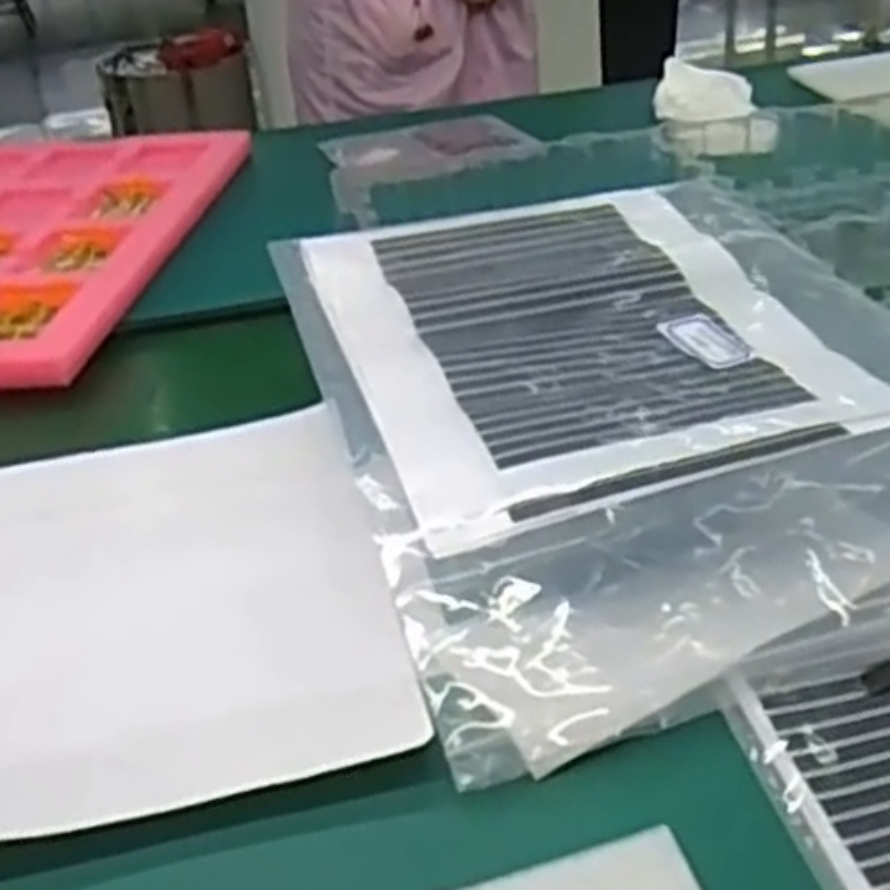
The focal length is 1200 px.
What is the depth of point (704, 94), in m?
1.123
